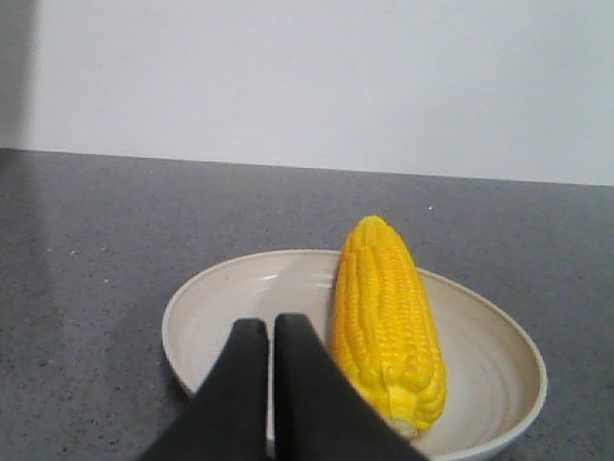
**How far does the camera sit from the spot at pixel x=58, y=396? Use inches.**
Roughly 12 inches

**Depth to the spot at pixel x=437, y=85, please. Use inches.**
Roughly 27 inches

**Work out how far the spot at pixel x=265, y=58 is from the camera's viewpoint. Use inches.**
Roughly 26 inches

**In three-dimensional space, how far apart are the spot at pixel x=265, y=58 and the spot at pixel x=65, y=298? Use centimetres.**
Roughly 38 centimetres

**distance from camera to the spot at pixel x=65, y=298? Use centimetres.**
Roughly 39 centimetres

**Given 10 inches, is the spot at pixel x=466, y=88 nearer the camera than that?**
No

